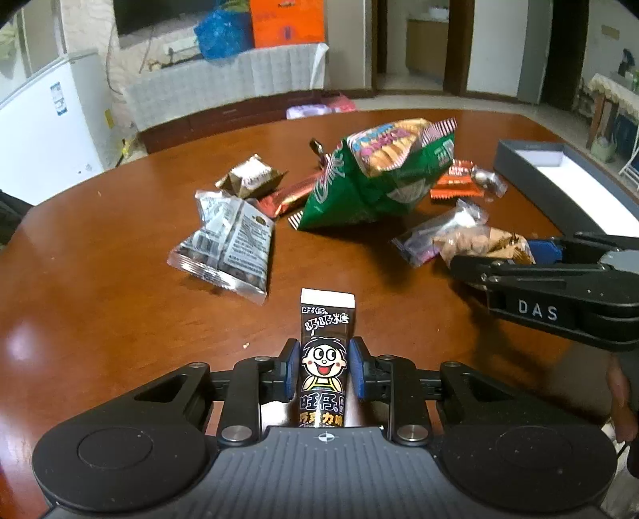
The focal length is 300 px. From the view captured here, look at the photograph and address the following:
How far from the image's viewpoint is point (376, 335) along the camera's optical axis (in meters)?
0.196

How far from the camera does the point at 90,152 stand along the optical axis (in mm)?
1292

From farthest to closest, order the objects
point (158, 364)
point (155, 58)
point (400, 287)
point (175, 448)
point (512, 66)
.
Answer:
point (512, 66) → point (155, 58) → point (400, 287) → point (158, 364) → point (175, 448)

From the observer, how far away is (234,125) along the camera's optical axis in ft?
5.835

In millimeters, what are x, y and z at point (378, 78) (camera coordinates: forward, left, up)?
(2884, -622, 2214)

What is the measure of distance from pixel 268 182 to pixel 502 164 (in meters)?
0.309

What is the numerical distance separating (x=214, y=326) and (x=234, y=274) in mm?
41

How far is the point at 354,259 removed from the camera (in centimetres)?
24.6

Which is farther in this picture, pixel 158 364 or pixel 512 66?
pixel 512 66

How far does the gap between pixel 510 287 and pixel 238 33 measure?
6.472ft

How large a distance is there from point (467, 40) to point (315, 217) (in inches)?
123.13

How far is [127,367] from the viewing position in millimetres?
179

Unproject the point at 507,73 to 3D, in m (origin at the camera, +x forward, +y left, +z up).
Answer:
(2.299, -2.044, 2.202)

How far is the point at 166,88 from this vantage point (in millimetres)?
1413

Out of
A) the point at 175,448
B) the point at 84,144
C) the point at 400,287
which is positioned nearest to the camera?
the point at 175,448

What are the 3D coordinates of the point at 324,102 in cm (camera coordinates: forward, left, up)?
(198.6, -0.5, 126.8)

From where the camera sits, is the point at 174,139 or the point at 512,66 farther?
the point at 512,66

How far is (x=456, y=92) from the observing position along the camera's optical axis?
2.462 meters

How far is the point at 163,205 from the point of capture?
325mm

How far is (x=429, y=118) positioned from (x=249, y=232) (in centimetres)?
46.9

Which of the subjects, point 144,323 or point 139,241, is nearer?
point 144,323

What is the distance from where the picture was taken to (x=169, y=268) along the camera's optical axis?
0.247 metres

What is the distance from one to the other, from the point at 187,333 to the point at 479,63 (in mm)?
3393
